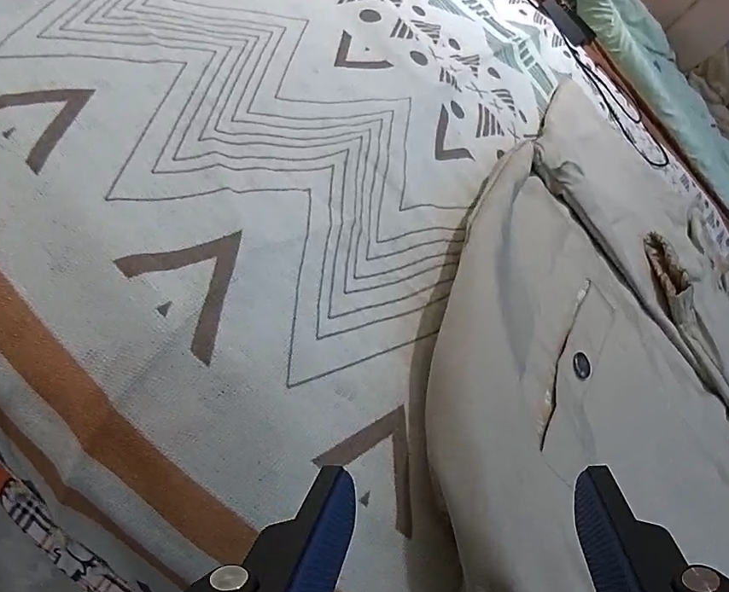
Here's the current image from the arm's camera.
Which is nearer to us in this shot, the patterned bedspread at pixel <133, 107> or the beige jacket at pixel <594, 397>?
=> The patterned bedspread.
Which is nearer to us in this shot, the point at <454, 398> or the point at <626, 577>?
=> The point at <626, 577>.
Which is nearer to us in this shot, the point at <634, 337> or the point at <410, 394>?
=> The point at <410, 394>.
